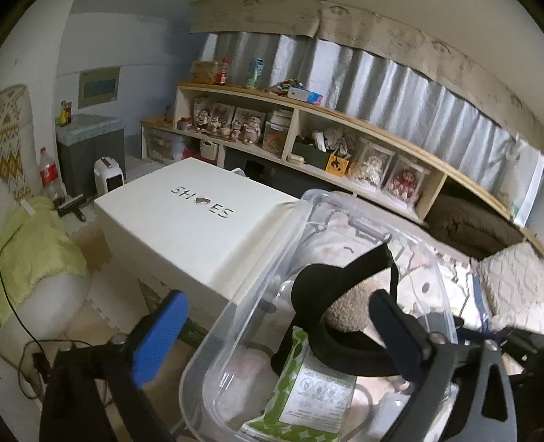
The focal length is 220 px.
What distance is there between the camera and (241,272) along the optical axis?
0.810 ft

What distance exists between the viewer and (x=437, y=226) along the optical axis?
2.454ft

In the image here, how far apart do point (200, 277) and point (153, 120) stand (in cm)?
139.0

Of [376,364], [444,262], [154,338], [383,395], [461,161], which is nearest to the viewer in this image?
[154,338]

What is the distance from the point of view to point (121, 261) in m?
0.332

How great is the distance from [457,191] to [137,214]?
1.227 m

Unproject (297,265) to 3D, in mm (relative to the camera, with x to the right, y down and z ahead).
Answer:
(57, 102, 492)

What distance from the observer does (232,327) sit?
143mm

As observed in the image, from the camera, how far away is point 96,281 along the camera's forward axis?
1.741 feet

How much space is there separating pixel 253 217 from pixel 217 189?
0.099 metres

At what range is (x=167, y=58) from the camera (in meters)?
1.441

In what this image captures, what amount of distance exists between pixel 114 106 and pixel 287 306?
1.933m

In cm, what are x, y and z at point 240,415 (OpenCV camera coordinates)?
(-4.7, 27.5, 22.2)

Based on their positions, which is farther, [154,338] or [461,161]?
[461,161]

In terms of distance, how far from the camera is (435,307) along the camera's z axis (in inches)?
9.35

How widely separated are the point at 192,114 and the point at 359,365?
1.349 m

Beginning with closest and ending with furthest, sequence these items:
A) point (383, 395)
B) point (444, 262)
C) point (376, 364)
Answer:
point (376, 364) < point (383, 395) < point (444, 262)

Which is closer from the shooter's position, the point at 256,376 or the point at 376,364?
the point at 376,364

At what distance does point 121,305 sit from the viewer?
1.646ft

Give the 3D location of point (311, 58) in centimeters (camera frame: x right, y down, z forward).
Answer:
(20.2, -85.0, 91.6)

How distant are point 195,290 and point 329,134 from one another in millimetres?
928

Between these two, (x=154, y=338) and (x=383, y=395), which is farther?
(x=383, y=395)

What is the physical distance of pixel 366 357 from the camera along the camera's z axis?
21.8 centimetres
